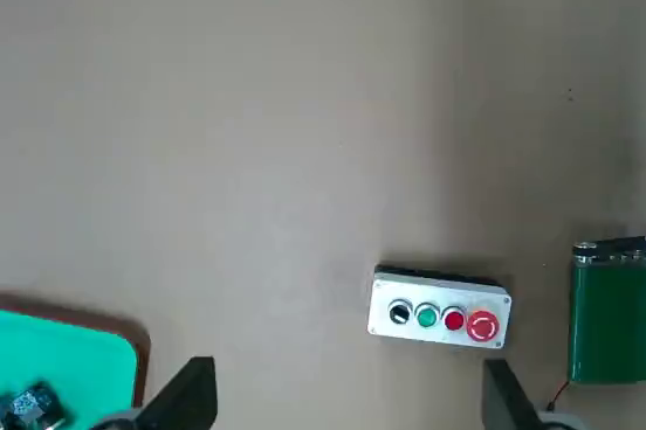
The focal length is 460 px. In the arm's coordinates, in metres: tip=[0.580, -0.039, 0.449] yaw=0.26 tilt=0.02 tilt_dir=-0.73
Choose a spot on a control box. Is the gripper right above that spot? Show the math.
Control box: at (414, 305)
Going straight down, the gripper lands at: (372, 208)
Gap right in the image ≈ 0.052 m
Gap up in the image ≈ -0.112 m
Image right, in the arm's axes = (cos(yaw), sin(yaw)) = (cos(0.26), sin(0.26)) = (0.966, 0.257)
Image up, in the arm's axes = (-sin(yaw), cos(yaw)) = (-0.257, 0.966)
Move = gap right · image right + gap up · image up = 0.052 · (0.966, 0.257) + (-0.112) · (-0.257, 0.966) = (0.079, -0.095) m
New position = tip + move = (0.580, -0.039) + (0.079, -0.095) = (0.659, -0.134) m
Distance to move = √(0.079² + (-0.095)²) = 0.124 m
Lined up (within 0.02 m)? 0.124 ≥ 0.02, so no
